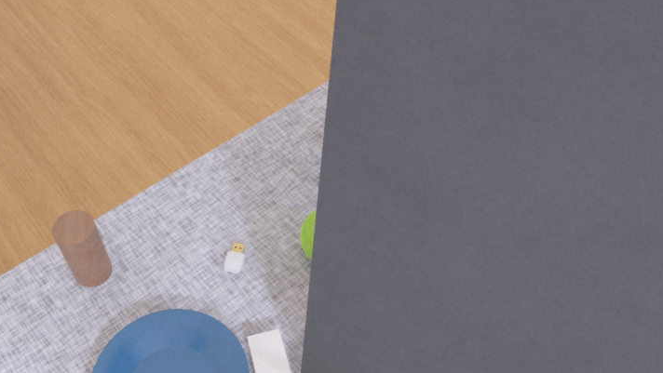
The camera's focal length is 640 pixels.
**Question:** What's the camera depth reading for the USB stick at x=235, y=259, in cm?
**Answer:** ~66.2 centimetres

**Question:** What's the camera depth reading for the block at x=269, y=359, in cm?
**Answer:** ~59.3 centimetres

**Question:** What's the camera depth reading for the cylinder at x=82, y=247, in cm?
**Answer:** ~58.3 centimetres

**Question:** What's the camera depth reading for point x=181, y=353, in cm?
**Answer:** ~60.3 centimetres

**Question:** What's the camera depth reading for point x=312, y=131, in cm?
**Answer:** ~78.5 centimetres

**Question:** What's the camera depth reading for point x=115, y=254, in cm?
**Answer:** ~66.4 centimetres

